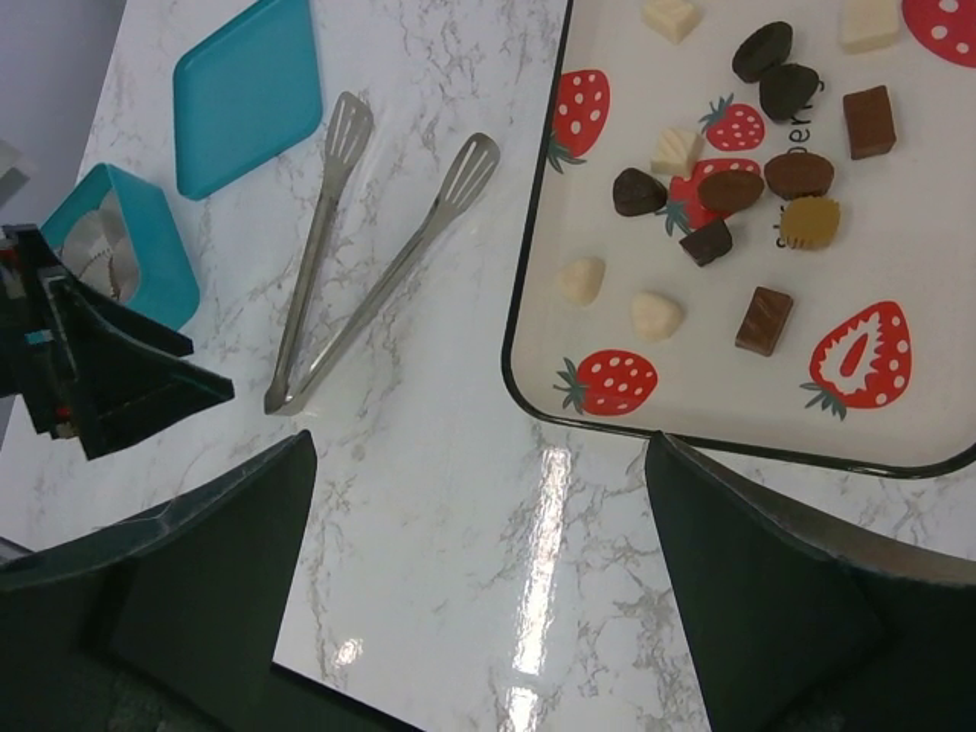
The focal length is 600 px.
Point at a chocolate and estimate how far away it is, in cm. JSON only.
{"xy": [767, 313], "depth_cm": 32.8}
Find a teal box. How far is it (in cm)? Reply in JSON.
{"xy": [168, 293], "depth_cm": 54.2}
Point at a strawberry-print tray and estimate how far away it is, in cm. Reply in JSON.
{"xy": [862, 388], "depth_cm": 31.3}
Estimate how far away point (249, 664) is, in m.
0.108
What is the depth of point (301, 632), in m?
0.445
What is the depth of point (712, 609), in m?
0.107
